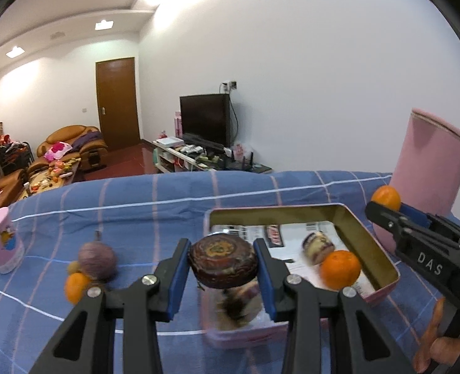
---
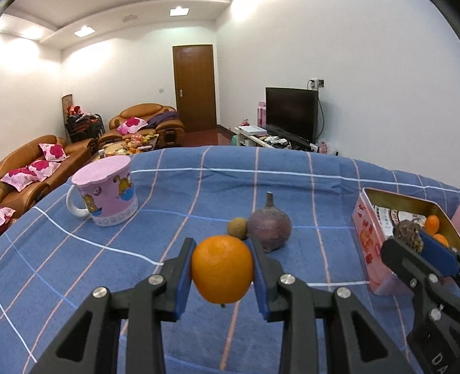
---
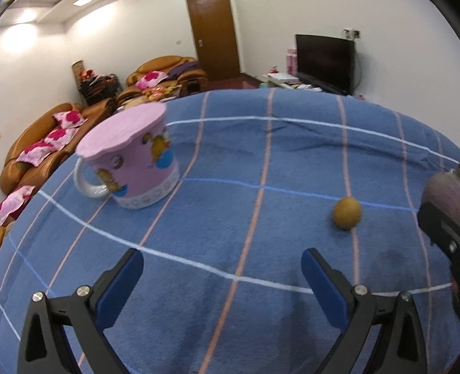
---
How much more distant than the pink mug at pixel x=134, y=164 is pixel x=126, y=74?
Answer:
287.3 cm
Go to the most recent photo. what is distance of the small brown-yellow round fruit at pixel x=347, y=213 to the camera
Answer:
13.0 cm
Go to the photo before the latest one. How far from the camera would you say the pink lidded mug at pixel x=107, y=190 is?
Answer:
22.2 cm
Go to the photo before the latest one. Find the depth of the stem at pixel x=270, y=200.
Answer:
21.2 cm
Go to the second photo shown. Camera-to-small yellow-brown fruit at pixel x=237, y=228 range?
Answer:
21.7 cm
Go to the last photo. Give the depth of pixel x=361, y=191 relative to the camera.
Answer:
16.4 cm
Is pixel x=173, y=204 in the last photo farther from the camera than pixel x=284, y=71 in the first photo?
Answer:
nope
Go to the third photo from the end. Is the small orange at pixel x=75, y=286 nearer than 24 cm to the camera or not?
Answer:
yep
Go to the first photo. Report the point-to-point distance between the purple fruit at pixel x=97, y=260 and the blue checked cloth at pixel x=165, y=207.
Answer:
12.1 cm
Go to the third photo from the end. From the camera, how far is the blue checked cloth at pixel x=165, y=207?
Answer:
25.4 cm
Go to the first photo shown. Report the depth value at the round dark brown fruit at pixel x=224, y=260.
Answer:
9.7 cm
